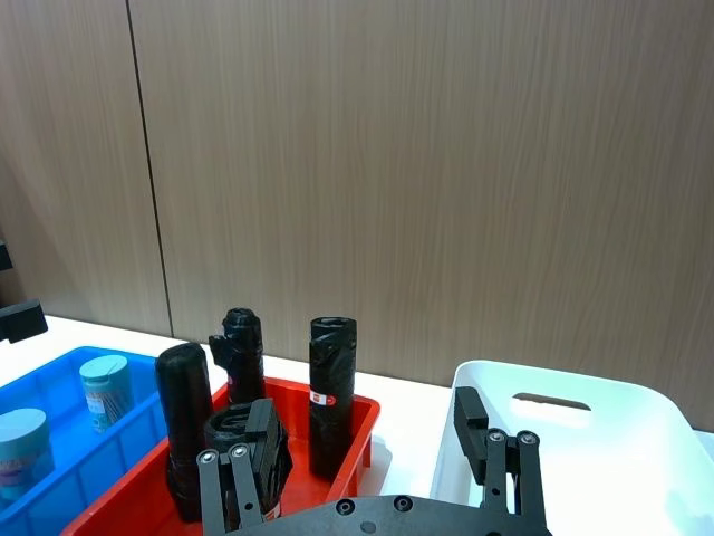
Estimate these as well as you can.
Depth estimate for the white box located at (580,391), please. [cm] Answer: 43.6
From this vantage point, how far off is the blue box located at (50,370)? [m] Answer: 0.520
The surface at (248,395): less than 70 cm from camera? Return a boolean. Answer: true
